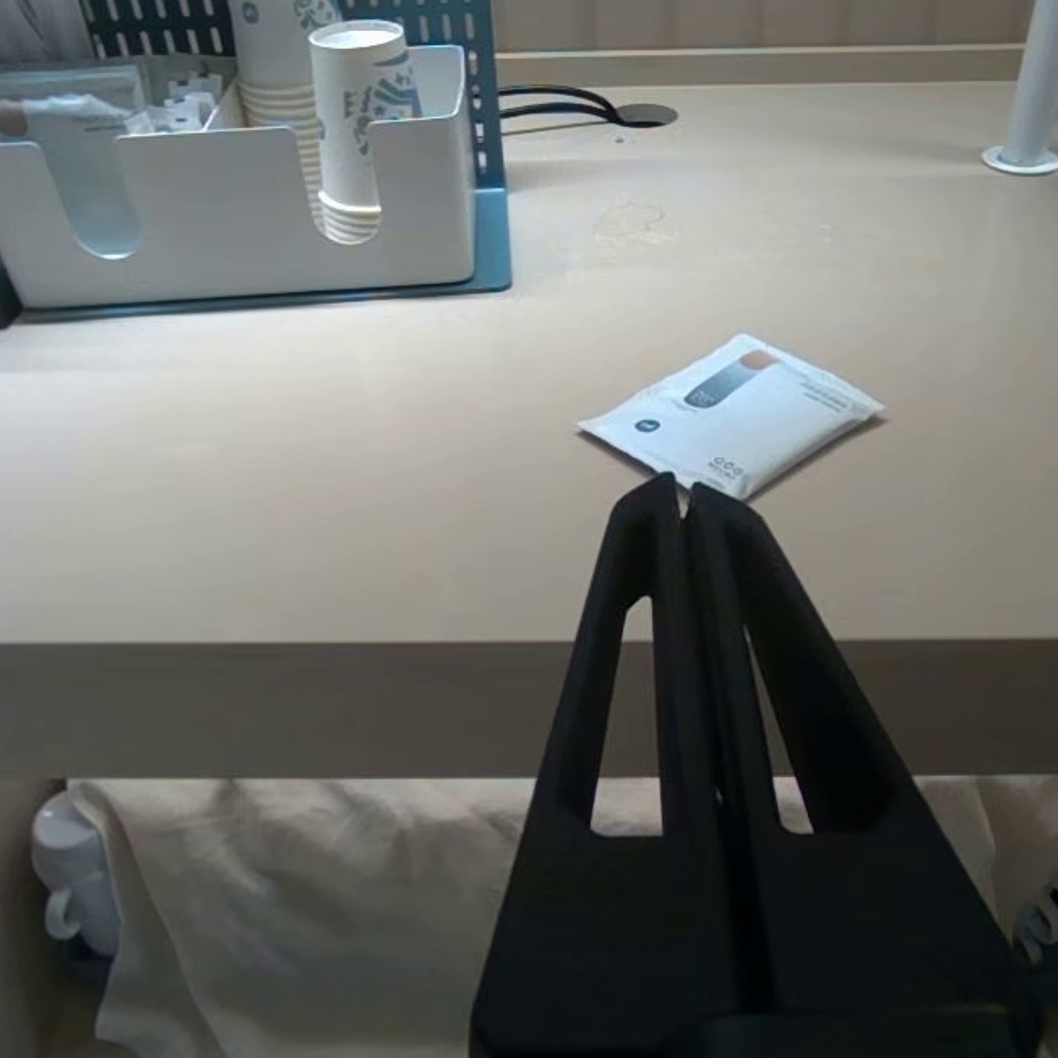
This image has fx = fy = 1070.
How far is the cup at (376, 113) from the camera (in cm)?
58.7
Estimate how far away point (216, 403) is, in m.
0.562
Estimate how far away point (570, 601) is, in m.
0.442
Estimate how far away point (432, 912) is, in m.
0.761
